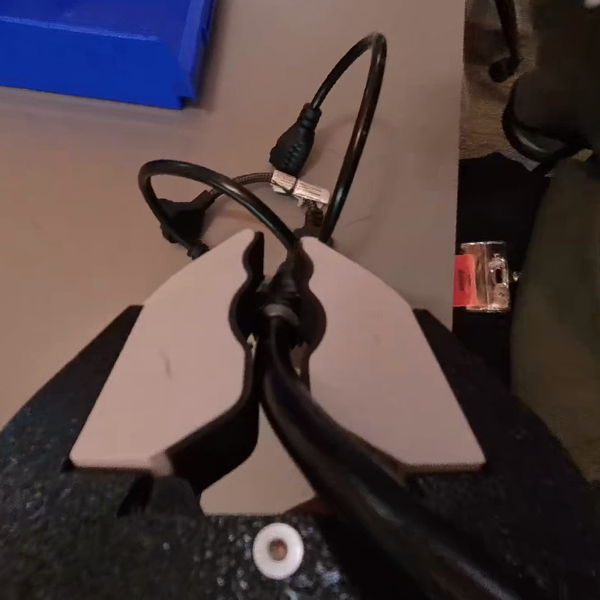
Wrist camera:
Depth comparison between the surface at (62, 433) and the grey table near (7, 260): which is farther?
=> The grey table near (7, 260), I'd say.
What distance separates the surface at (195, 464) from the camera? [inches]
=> Roughly 3 in.
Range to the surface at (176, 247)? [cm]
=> 36 cm from the camera.
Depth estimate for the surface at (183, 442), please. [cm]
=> Close to 7 cm.
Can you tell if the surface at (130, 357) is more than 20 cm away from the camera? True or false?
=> False
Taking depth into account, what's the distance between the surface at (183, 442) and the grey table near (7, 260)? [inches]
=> Just about 15 in.
